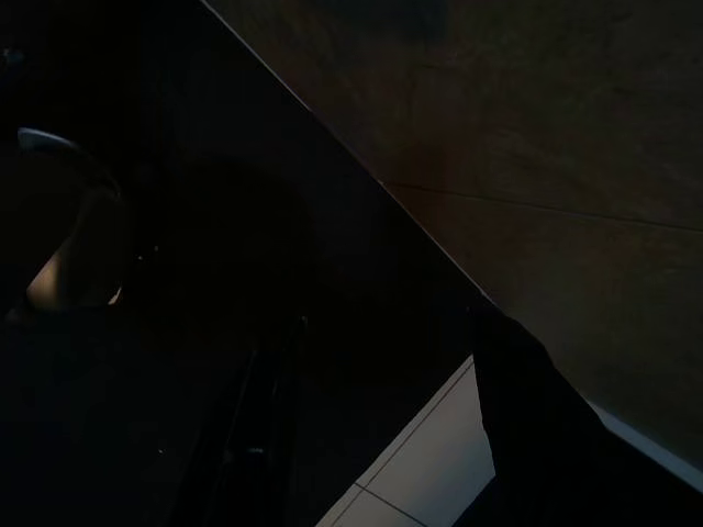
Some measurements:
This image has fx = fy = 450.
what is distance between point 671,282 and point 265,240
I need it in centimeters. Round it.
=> Measured in 3D, the distance from point 671,282 to point 265,240 is 49 cm.
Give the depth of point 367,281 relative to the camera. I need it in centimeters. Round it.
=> Relative to the camera, point 367,281 sits at a depth of 71 cm.
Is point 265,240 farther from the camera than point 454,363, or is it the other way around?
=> As for point 265,240 and point 454,363, the farther away is point 454,363.
